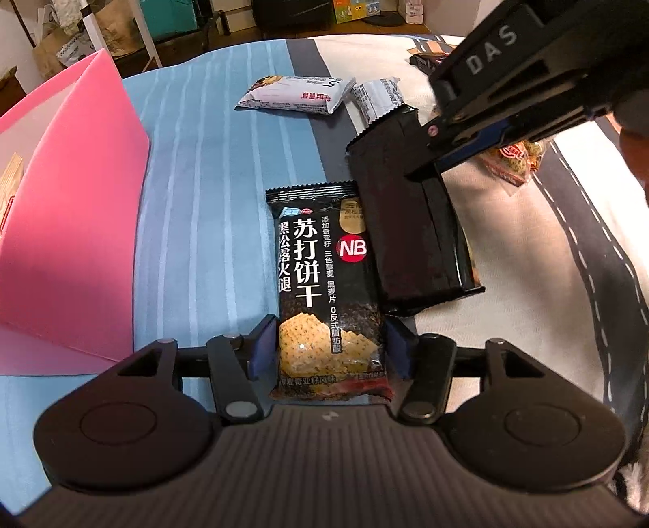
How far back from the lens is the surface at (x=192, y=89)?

It's about 264 mm away.

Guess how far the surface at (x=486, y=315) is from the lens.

Estimated at 153 mm.

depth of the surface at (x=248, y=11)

It's 1130 mm away.

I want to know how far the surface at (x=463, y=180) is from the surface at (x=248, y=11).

Approximately 1567 mm.

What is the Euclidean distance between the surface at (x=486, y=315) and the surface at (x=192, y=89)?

Estimated: 331 mm.

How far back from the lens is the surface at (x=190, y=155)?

It's 220 mm away.

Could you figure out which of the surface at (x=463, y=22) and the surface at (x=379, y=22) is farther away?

The surface at (x=379, y=22) sits farther back.

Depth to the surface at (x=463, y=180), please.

Approximately 194 mm.

